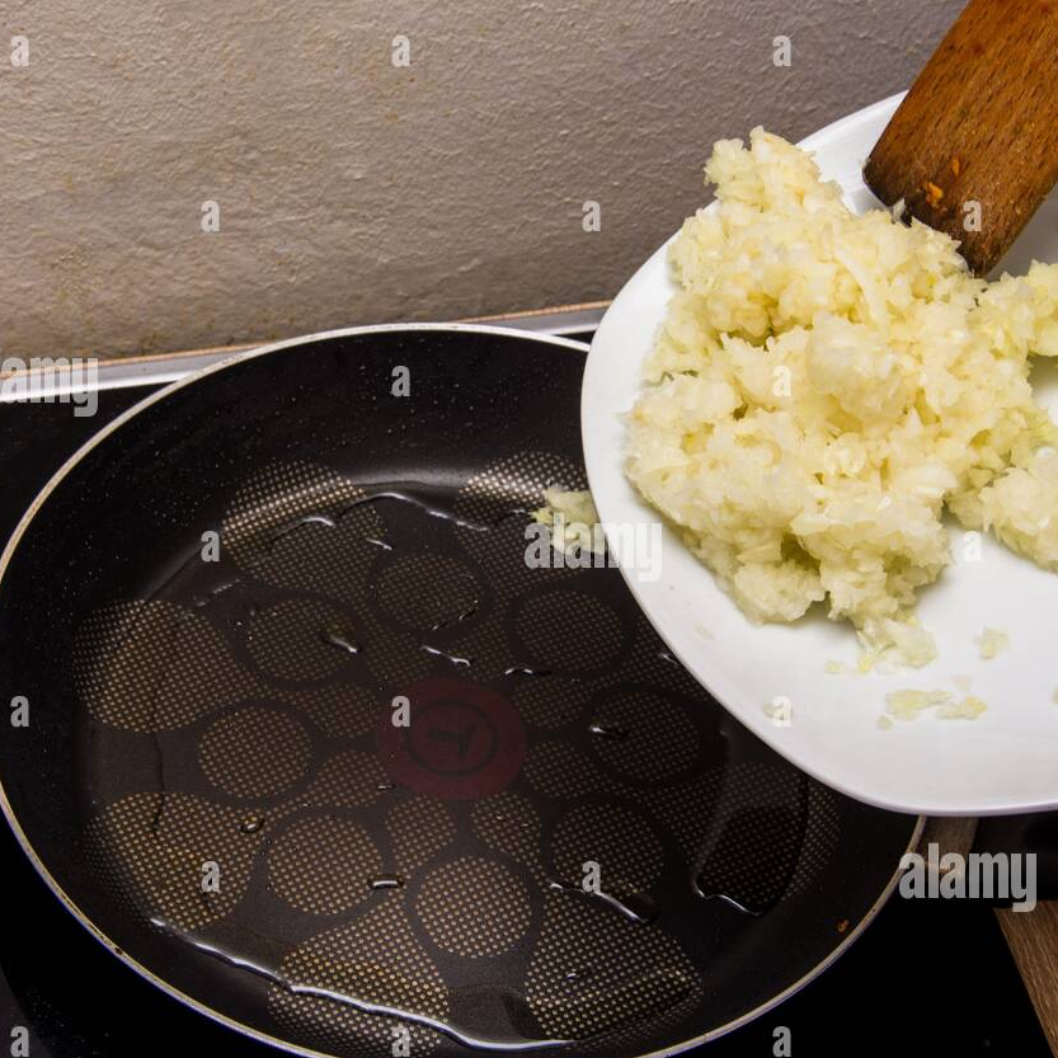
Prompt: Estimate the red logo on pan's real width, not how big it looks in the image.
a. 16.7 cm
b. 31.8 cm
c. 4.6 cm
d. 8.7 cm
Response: c

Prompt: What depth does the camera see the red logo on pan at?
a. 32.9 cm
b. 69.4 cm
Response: b

